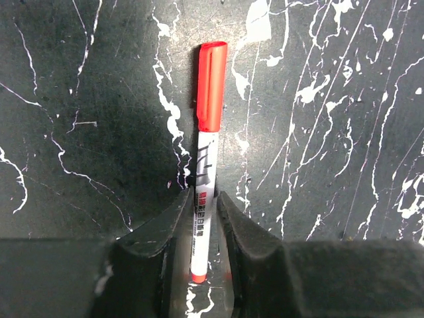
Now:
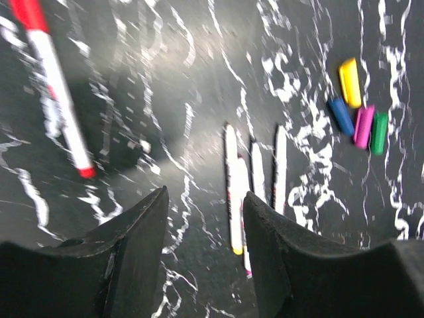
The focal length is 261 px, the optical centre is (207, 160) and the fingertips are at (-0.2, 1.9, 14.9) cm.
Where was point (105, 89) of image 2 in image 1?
[247, 191]
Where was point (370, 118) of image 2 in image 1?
out of view
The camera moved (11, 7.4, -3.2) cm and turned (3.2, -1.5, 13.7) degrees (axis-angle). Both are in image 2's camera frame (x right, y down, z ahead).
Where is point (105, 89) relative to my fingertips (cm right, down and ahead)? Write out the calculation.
In image 1: (247, 191)
Lens distortion: small
Without the rotation = (247, 191) rotated by (-3.2, 1.5, -13.7) degrees = (262, 195)
Parallax in x = 262 − 105 = 157 px
Pixels from centre = 262 − 207 = 55 px
Depth = (focal length × move right − pixels from centre × move ahead) ÷ parallax = (261 × 11 − 55 × (-3.2)) ÷ 157 = (2871 − (-176)) ÷ 157 = 3047 ÷ 157 = 19.4 cm
Right of the camera ≈ -7.7 cm
Down from the camera ≈ -5.4 cm
From the fingertips = (right, down, depth) − fingertips = (-7.7, -5.4, 19.4) − (-0.2, 1.9, 14.9) = (-7.5, -7.3, 4.5) cm
Between the fingers? no
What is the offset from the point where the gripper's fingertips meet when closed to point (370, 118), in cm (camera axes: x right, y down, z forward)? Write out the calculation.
In image 1: out of view, so can't triangulate
Depth ≈ 25.9 cm
Right of the camera ≈ 16.4 cm
Down from the camera ≈ -4.2 cm
From the fingertips = (right, down, depth) − fingertips = (16.4, -4.2, 25.9) − (-0.2, 1.9, 14.9) = (16.6, -6.1, 11.0) cm
Between the fingers? no
